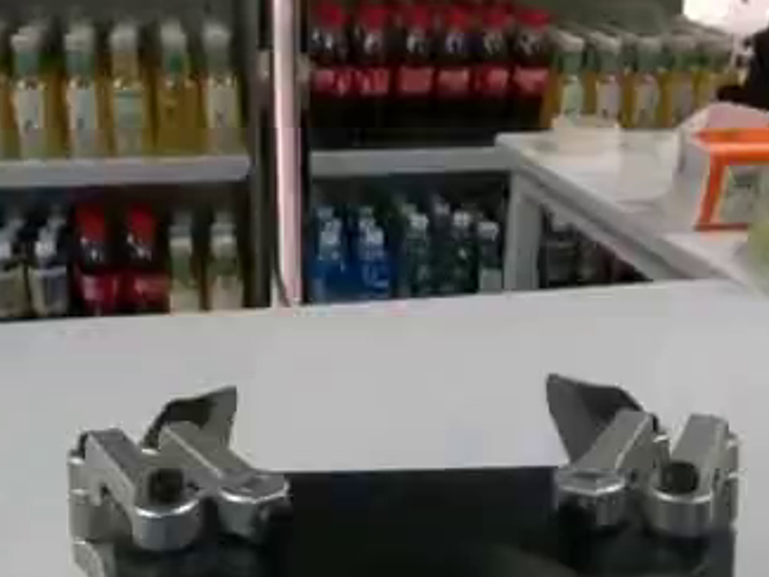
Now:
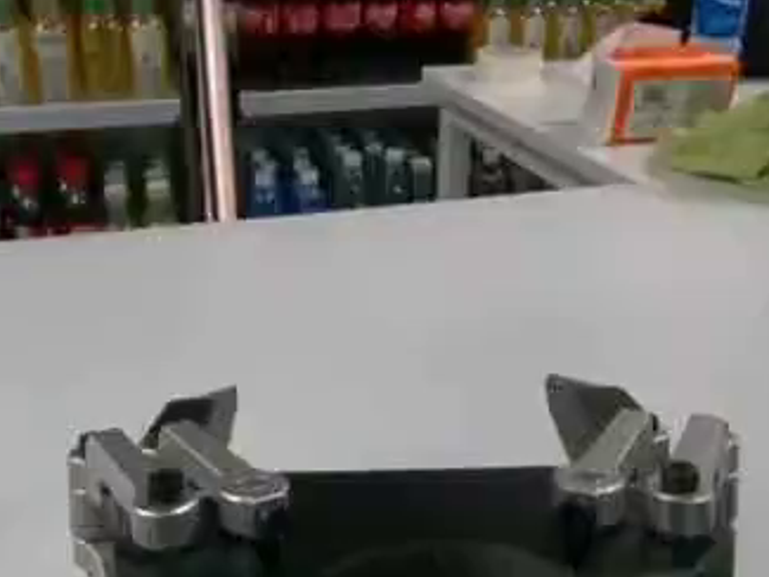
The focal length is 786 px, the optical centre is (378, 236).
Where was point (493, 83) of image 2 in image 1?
[569, 155]
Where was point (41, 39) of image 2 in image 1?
[118, 95]
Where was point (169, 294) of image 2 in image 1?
[247, 391]
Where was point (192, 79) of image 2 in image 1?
[264, 137]
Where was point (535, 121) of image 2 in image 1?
[615, 199]
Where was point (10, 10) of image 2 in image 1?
[91, 66]
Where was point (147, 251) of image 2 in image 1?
[224, 339]
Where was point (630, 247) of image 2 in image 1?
[731, 355]
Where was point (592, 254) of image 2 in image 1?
[691, 362]
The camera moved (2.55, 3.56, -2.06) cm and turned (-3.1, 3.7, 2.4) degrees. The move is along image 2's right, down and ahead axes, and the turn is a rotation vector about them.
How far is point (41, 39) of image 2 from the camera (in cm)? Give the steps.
In image 1: (118, 95)
Lens distortion: small
With the camera's turn undone = (118, 95) rotated by (3.1, -3.7, -2.4) degrees = (50, 59)
Disparity in y = 59 - 39 = 20 px
Pixels from centre = 59 - 236 = -177 px
Depth = (focal length * move down - pixels from centre * move ahead) / disparity = (786 * 3.56 - (-177) * (-2.06)) / 20 = (2798.16 - 364.62) / 20 = 2433.54 / 20 = 121.7 cm
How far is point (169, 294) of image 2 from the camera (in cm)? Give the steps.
In image 1: (247, 391)
Lens distortion: small
With the camera's turn undone = (247, 391) rotated by (3.1, -3.7, -2.4) degrees = (201, 355)
Disparity in y = 355 - 294 = 61 px
Pixels from centre = 355 - 236 = 119 px
Depth = (focal length * move down - pixels from centre * move ahead) / disparity = (786 * 3.56 - 119 * (-2.06)) / 61 = (2798.16 - (-245.14)) / 61 = 3043.3 / 61 = 49.9 cm
